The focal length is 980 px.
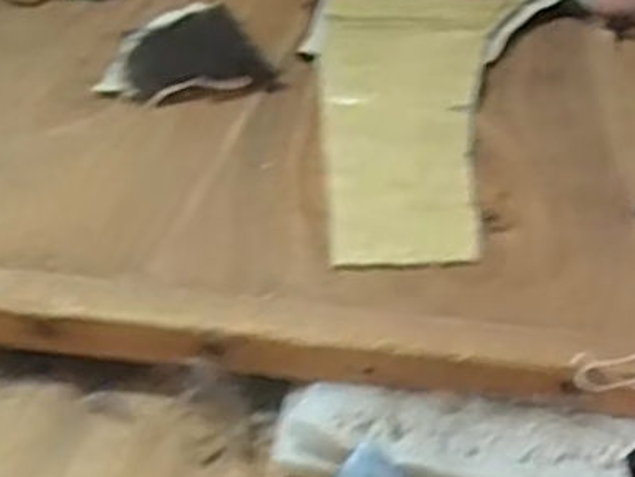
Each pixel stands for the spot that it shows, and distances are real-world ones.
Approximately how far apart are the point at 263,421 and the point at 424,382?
7.5 centimetres

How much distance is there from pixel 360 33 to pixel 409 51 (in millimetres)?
44

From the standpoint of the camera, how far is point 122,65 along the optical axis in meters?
0.603

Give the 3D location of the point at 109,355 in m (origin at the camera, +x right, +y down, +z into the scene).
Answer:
(-0.094, 0.053, 0.455)

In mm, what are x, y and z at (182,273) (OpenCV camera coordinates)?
(-62, 16, 464)

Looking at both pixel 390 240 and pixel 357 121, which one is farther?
pixel 357 121

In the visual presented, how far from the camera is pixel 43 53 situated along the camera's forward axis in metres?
0.665

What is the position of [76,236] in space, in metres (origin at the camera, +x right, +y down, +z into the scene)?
(-0.117, -0.001, 0.490)

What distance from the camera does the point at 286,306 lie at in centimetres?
44.4

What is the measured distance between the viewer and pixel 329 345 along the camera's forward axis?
0.425 meters

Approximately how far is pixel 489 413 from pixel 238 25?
32.9 cm

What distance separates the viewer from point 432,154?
54.6 centimetres

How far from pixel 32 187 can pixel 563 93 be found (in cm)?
31.8

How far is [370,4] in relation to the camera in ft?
2.307

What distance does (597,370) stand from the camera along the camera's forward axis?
1.310ft

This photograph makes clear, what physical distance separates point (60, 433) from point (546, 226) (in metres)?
0.250

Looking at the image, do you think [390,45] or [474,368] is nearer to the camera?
[474,368]

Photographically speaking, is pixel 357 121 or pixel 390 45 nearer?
pixel 357 121

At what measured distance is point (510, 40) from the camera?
0.660 meters

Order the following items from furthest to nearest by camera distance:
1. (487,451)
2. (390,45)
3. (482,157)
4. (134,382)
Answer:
(390,45) → (482,157) → (134,382) → (487,451)

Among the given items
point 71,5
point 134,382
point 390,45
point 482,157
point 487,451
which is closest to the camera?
point 487,451

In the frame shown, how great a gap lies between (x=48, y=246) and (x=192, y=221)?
0.228ft

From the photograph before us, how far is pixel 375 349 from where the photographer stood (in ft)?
1.384
